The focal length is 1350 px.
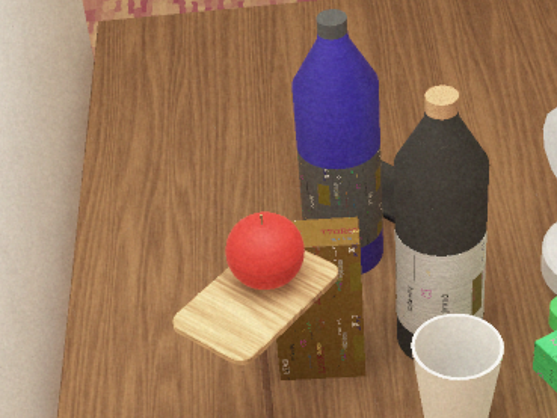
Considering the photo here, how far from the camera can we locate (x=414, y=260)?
1.31 metres

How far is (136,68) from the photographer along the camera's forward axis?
72.43 inches

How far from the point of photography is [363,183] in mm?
1421

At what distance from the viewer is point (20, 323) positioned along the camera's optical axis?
52.14 inches

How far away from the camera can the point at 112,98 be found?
179.1cm

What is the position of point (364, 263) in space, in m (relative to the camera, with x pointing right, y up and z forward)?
(0.094, -0.060, 1.494)

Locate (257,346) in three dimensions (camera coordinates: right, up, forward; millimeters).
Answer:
(-18, -116, 1138)

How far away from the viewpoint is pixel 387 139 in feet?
5.51

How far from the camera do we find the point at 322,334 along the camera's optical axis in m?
1.35

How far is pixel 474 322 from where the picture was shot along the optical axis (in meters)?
1.29

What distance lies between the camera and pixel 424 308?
4.401 feet

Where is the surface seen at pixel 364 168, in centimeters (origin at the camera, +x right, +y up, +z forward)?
(8.9, 4.2, 140.9)
